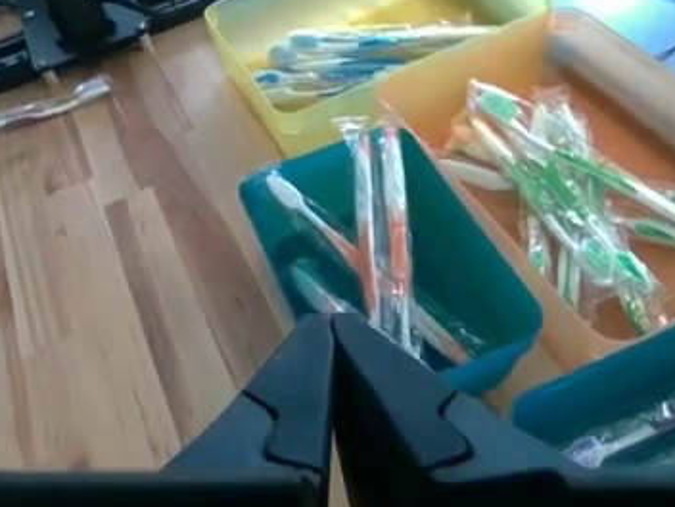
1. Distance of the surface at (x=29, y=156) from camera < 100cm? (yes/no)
yes
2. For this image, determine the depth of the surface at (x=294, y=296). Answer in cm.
41.5cm
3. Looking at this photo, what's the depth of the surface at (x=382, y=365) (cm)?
8.3cm
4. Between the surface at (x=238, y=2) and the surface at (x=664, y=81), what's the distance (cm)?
36.4cm
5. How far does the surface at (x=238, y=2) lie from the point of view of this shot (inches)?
22.6in
